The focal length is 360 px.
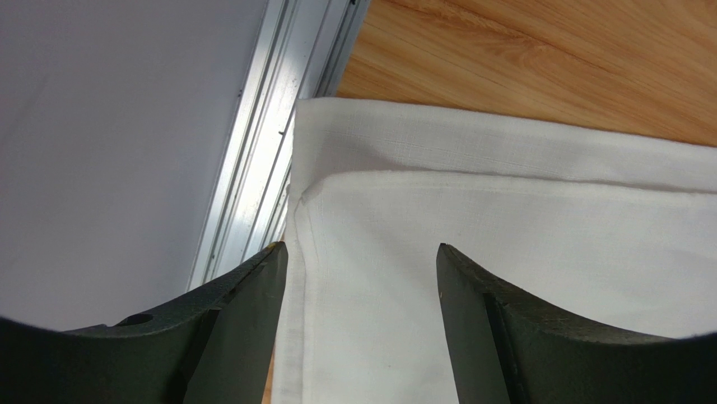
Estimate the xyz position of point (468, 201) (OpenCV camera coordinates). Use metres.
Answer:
(0.064, -0.002, 0.222)

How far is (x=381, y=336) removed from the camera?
0.27 metres

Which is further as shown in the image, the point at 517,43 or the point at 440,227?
the point at 440,227

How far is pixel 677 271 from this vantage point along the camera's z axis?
0.24 meters

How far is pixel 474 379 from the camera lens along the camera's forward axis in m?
0.10

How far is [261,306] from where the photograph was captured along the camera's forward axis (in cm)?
11.2

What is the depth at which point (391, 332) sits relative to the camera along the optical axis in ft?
0.87

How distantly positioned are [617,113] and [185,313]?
8.98 inches

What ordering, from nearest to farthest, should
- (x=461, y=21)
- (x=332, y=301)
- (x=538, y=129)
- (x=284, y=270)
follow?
(x=284, y=270), (x=461, y=21), (x=538, y=129), (x=332, y=301)

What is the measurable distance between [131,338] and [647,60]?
24.6cm

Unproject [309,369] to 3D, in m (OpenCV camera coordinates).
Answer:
(-0.042, 0.127, 0.281)

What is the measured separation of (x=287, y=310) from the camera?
259 mm

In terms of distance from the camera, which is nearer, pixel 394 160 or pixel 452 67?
pixel 452 67

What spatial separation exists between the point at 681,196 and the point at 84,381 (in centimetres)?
28.7

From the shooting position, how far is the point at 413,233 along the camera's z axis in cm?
23.2

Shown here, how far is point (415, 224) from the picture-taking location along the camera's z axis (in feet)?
0.75

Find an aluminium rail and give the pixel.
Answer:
[269, 143]

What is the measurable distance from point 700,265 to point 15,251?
0.45 m
